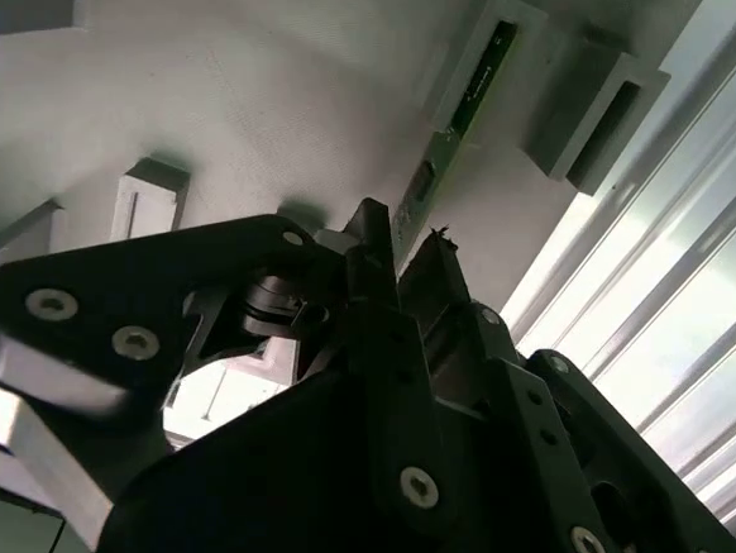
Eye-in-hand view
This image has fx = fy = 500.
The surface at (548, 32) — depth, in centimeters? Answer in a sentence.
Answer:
The depth of the surface at (548, 32) is 13.8 centimeters.
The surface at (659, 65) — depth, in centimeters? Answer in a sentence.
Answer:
The depth of the surface at (659, 65) is 14.4 centimeters.
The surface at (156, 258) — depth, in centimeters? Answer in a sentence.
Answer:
The depth of the surface at (156, 258) is 8.6 centimeters.
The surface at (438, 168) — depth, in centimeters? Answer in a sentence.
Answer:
The depth of the surface at (438, 168) is 14.4 centimeters.
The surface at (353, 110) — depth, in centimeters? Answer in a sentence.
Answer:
The depth of the surface at (353, 110) is 15.0 centimeters.
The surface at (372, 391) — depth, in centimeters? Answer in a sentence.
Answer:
The depth of the surface at (372, 391) is 7.5 centimeters.
